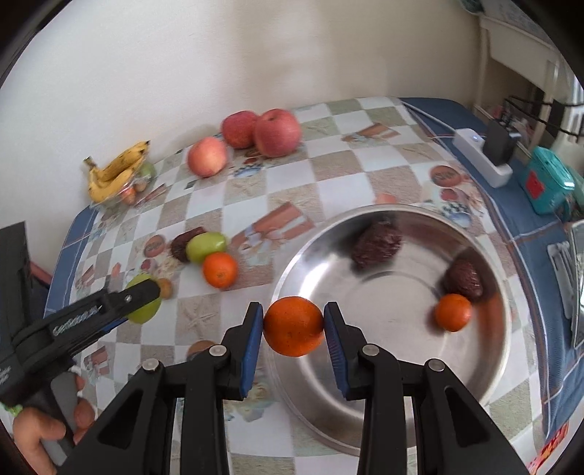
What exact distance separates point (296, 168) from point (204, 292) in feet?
0.70

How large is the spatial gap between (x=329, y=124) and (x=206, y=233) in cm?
29.5

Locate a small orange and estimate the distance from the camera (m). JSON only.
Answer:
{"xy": [453, 312], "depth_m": 0.152}

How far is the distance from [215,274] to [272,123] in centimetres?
23.2

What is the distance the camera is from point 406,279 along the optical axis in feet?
0.68

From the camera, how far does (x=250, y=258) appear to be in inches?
10.28

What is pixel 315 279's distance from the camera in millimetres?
224

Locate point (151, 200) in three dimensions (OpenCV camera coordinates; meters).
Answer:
(-0.285, -0.104, 0.385)

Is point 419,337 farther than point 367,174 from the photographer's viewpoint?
No

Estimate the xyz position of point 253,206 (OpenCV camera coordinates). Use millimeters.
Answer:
(-50, -59, 291)

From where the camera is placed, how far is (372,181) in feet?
0.87

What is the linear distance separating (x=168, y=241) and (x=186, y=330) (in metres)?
0.15

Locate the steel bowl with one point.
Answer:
(485, 369)

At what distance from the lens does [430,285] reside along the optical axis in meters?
0.20

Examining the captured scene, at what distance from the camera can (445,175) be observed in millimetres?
240

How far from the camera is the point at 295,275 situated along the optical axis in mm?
212

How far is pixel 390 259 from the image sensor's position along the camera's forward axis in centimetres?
21.9

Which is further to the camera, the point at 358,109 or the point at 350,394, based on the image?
the point at 358,109

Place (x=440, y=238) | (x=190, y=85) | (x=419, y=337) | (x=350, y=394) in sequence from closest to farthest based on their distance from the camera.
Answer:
(x=350, y=394), (x=419, y=337), (x=440, y=238), (x=190, y=85)
